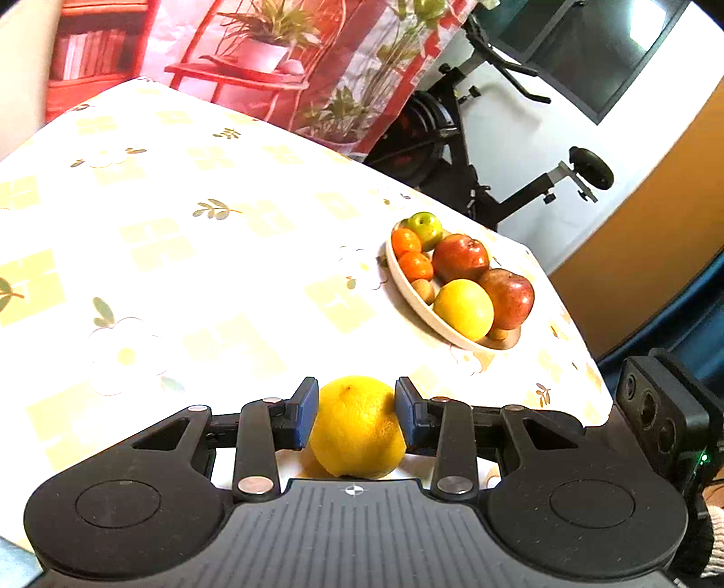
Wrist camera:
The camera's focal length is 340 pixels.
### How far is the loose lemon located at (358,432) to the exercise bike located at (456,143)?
53.9 inches

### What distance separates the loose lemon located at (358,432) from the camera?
5.7 inches

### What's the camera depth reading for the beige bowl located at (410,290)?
11.9 inches

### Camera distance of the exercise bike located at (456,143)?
48.4 inches

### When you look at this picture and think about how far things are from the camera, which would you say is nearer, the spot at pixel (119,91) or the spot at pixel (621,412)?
The spot at pixel (621,412)

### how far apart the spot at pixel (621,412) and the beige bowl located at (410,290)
8.0 inches

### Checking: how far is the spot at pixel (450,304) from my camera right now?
11.6 inches

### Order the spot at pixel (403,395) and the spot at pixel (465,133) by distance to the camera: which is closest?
The spot at pixel (403,395)

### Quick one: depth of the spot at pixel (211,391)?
7.1 inches

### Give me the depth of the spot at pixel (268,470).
2.6 inches

